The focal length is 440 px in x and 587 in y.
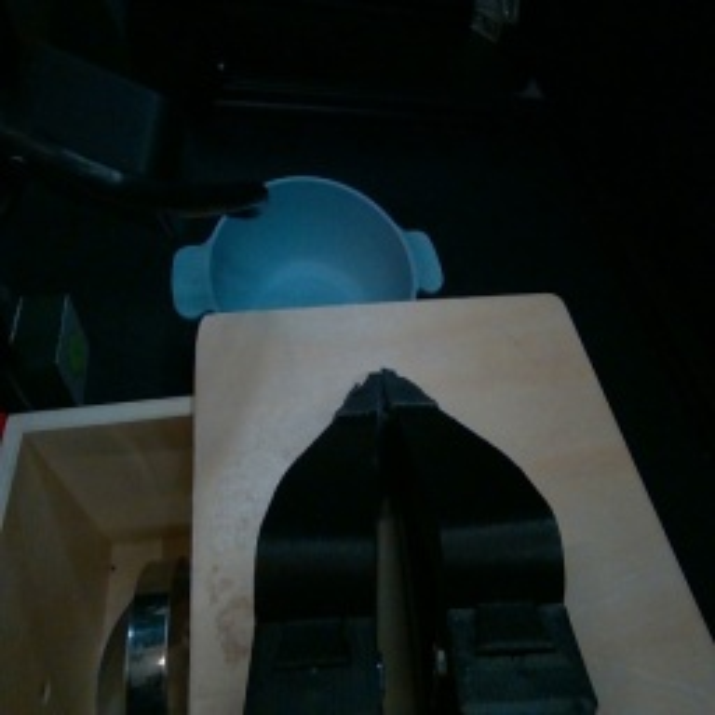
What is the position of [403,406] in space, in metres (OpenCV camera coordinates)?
(0.012, 0.010, 0.117)

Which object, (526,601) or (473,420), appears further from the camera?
(473,420)

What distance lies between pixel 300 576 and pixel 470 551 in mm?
28

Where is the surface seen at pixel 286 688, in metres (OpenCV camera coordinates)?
(-0.011, 0.037, 0.066)

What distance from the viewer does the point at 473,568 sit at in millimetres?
71

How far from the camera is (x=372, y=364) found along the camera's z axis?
0.543ft

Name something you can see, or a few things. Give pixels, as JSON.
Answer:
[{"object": "blue-grey bowl", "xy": [300, 247]}, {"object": "pale wooden box", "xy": [420, 378]}]

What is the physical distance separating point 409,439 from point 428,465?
0.038 feet

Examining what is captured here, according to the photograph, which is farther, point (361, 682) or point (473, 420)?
point (473, 420)

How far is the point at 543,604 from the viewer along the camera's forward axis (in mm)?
72

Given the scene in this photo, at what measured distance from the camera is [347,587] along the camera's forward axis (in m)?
0.072

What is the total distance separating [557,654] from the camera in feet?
0.220

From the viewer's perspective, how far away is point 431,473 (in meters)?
0.088

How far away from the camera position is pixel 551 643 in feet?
0.223

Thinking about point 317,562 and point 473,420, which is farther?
point 473,420

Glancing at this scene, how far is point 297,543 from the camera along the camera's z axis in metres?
0.073

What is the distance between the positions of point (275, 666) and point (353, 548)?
1.8cm
